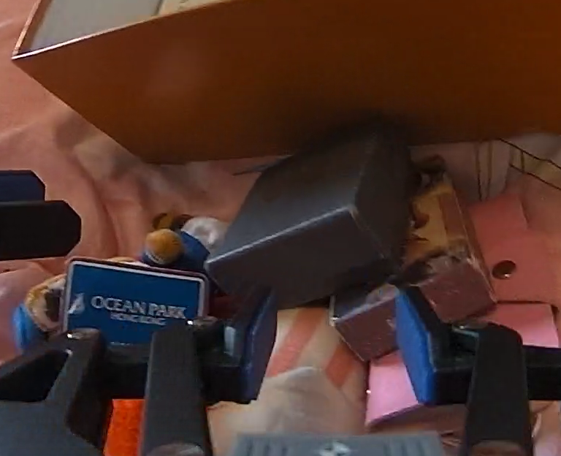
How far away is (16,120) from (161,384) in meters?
0.283

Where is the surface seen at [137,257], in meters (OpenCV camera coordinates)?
(-0.079, 0.017, 0.297)

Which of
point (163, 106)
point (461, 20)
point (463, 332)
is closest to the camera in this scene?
point (463, 332)

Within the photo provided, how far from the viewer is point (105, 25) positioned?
0.977 ft

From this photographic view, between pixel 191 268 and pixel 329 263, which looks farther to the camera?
pixel 191 268

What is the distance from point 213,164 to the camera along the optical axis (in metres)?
0.308

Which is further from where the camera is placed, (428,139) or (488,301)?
(428,139)

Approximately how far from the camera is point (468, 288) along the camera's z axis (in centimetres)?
18.1

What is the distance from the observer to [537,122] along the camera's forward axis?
8.60 inches

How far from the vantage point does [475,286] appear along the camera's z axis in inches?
7.08

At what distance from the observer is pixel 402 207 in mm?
208

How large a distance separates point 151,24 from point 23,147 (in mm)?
146

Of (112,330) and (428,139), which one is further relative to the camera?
(428,139)

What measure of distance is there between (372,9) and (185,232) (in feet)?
0.437

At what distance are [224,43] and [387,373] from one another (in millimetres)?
137

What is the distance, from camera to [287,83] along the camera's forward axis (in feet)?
0.721

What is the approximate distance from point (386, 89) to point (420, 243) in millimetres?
65

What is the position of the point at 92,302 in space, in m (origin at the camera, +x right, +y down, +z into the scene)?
(-0.075, 0.030, 0.208)

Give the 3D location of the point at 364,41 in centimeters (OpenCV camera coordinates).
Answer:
(2.9, -6.6, 18.4)

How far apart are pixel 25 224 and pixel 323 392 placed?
5.42 inches

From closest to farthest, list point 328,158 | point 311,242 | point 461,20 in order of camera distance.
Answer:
point 461,20
point 311,242
point 328,158

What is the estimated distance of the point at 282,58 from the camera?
0.665 ft

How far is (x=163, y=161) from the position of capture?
12.56 inches
